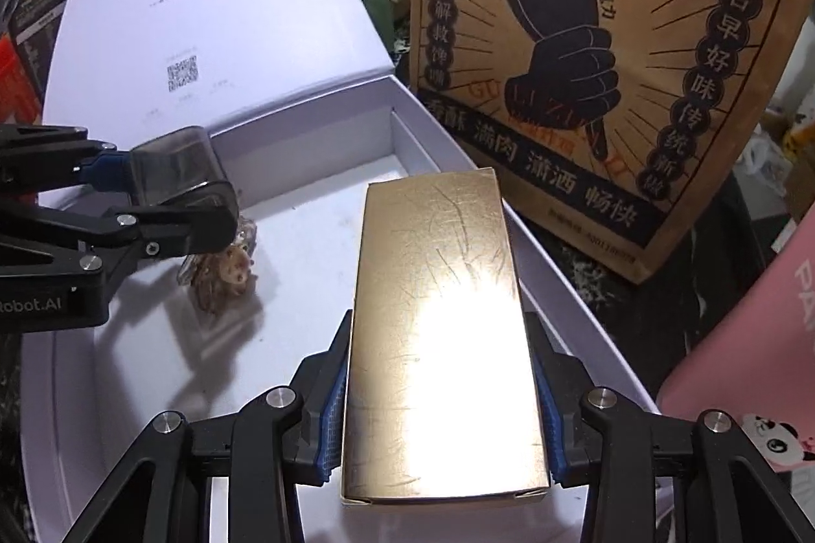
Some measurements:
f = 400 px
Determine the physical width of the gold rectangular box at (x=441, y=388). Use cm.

My estimate is 4.3 cm.

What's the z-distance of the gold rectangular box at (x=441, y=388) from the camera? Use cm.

Maybe 8.4 cm.

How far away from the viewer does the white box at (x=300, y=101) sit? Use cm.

About 18.6 cm.

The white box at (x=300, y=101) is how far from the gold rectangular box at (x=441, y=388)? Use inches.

That's roughly 6.2 in.

